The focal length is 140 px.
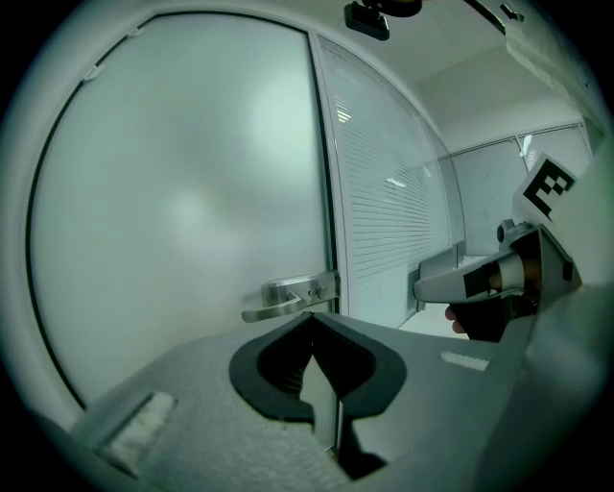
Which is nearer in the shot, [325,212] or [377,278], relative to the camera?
[325,212]

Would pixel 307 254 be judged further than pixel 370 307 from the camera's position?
No

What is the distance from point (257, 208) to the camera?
0.937ft

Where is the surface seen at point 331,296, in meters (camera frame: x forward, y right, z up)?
(0.344, 0.056, -0.132)

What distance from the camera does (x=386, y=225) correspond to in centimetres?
48.7

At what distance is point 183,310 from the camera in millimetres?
207

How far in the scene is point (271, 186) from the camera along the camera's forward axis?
30.0 centimetres

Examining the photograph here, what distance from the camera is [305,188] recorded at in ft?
1.12

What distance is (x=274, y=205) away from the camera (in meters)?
0.30

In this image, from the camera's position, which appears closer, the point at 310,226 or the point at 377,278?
the point at 310,226

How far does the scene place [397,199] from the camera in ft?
1.77

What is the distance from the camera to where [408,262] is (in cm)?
56.5

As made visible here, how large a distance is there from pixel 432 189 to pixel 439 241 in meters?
0.37

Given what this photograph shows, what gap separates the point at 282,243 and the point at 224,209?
13.7cm

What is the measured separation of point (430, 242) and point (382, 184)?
54.2cm

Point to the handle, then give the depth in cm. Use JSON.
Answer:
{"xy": [292, 298], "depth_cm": 29.0}

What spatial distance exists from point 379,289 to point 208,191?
0.55 meters

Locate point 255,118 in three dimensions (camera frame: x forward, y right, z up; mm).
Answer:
(279, -131, 307)
